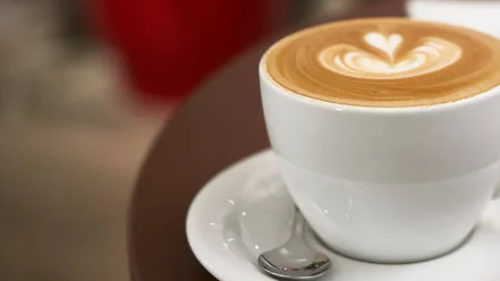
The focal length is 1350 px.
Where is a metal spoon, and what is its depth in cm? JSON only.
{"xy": [295, 257], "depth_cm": 52.6}
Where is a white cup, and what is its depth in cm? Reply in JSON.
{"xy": [409, 164], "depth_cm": 51.4}
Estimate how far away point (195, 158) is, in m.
0.637
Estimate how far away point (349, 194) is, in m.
0.526
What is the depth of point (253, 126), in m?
0.670
